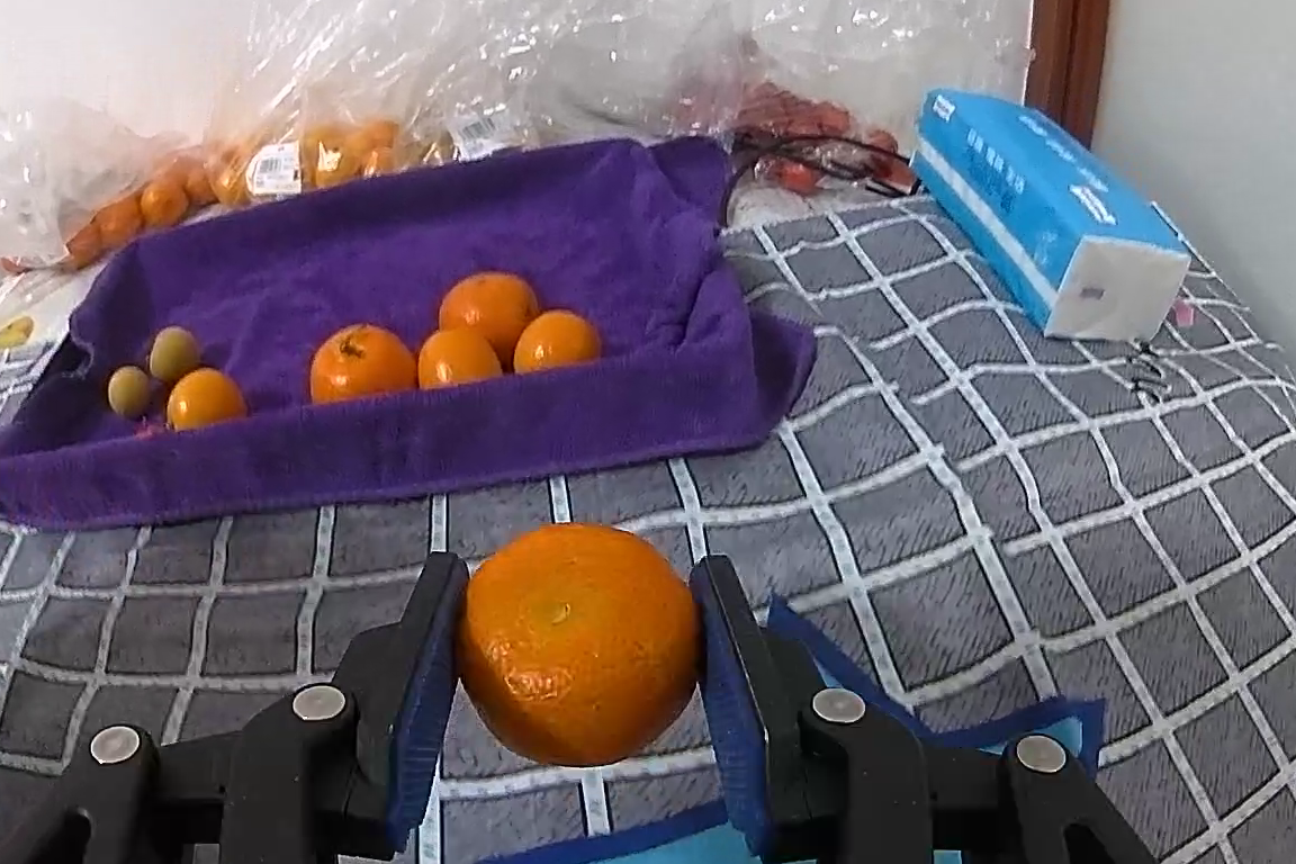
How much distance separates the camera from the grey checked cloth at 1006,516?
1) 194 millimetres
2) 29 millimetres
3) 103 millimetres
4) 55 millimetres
1
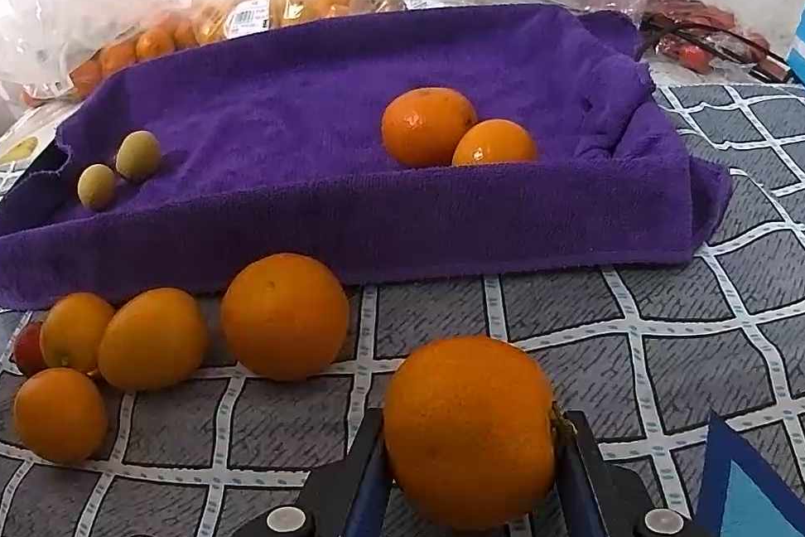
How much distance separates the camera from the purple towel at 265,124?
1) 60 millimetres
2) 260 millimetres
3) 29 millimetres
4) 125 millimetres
2
